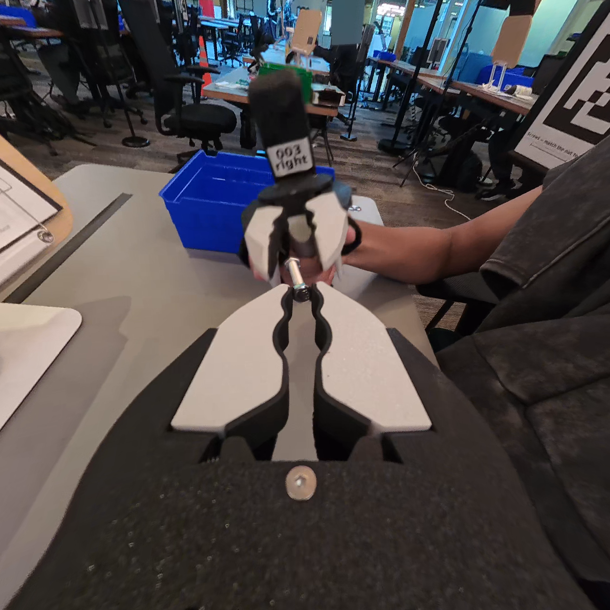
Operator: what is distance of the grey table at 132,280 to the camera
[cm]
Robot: roughly 40.0 centimeters
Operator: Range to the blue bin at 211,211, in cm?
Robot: roughly 40.0 centimeters
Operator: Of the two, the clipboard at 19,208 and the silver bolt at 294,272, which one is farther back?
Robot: the clipboard
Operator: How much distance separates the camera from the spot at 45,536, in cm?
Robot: roughly 20.4 centimeters
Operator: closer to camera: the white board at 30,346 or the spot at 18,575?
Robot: the spot at 18,575
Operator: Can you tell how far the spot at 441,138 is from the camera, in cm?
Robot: roughly 341.6 centimeters
